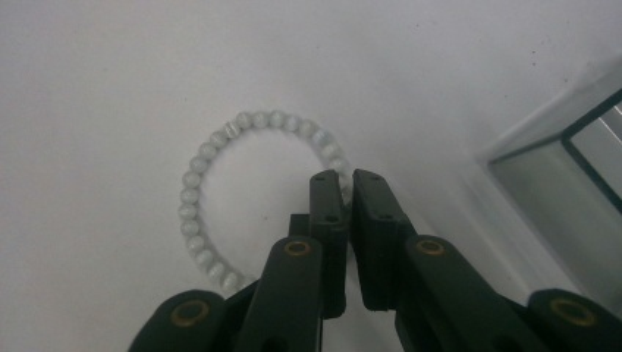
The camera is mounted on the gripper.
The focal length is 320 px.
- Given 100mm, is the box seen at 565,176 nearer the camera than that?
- Yes
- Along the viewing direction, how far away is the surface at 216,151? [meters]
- 0.114m
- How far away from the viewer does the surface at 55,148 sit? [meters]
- 0.117m
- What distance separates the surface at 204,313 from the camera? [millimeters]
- 54mm
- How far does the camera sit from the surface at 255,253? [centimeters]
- 10.9cm
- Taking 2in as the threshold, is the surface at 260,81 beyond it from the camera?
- Yes
